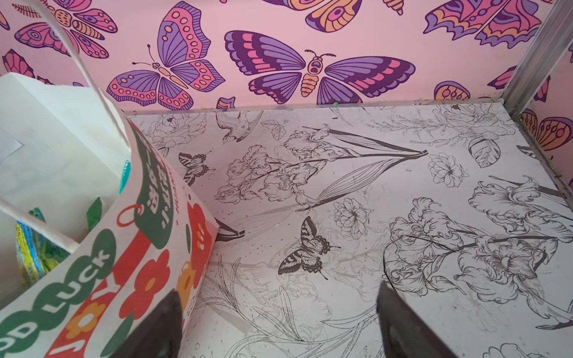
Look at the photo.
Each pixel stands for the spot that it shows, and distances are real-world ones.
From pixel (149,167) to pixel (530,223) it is 0.47 metres.
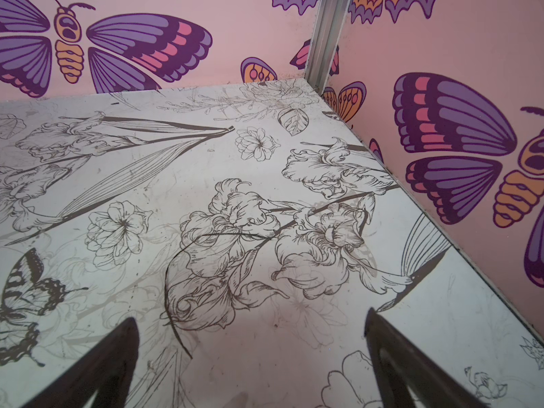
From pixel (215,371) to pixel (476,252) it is 0.29 metres.
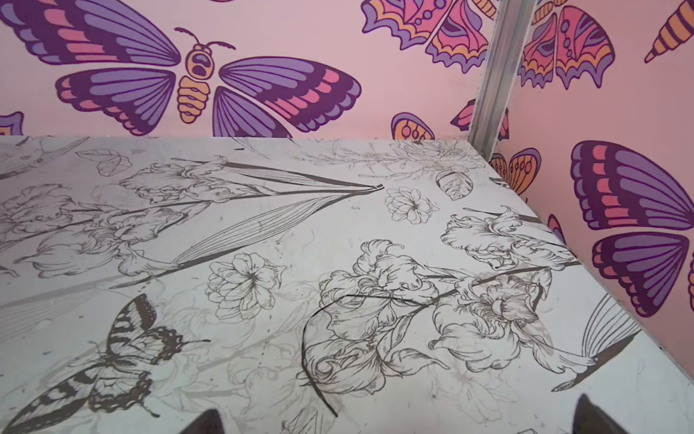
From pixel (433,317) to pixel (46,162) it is 0.40 metres.
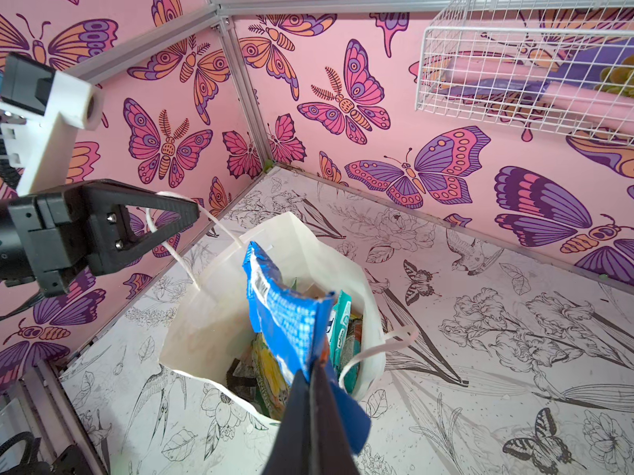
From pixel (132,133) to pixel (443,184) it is 0.68 metres.
